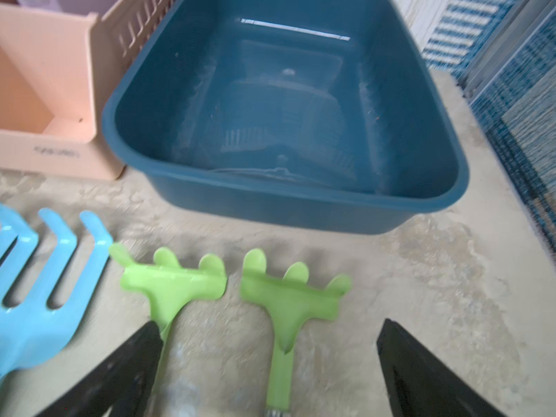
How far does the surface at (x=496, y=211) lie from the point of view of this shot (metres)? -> Looks like 0.248 metres.
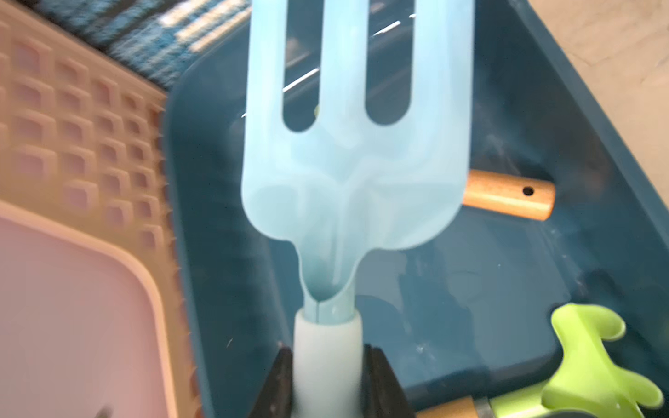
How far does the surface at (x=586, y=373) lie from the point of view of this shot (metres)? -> Looks like 0.175 metres.
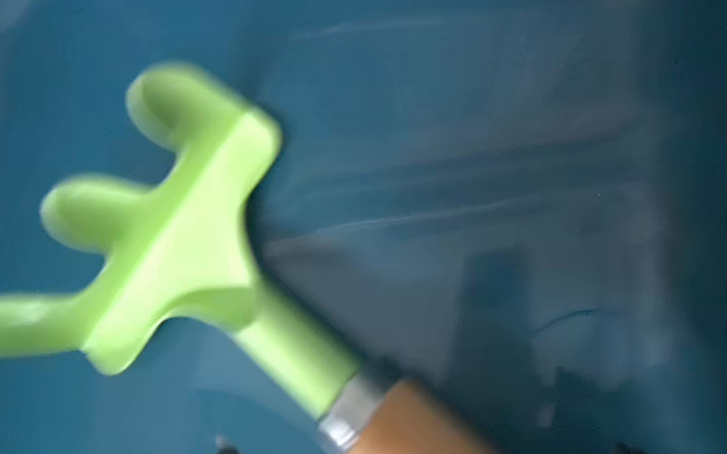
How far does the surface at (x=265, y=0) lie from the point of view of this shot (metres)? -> Looks like 0.161 metres.
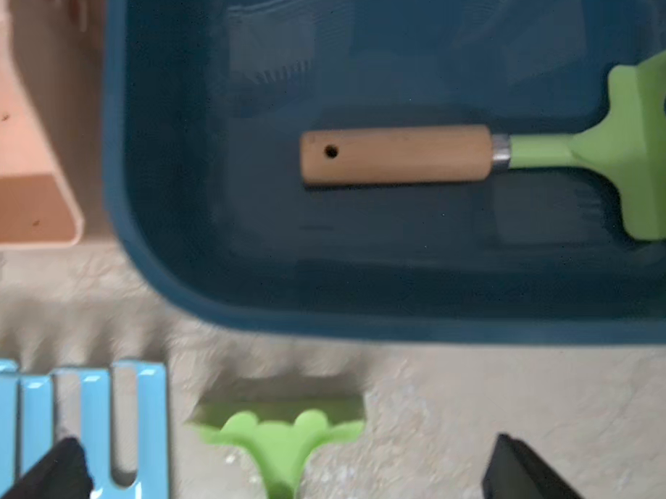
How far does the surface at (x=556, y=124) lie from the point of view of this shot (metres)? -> Looks like 0.226 metres.
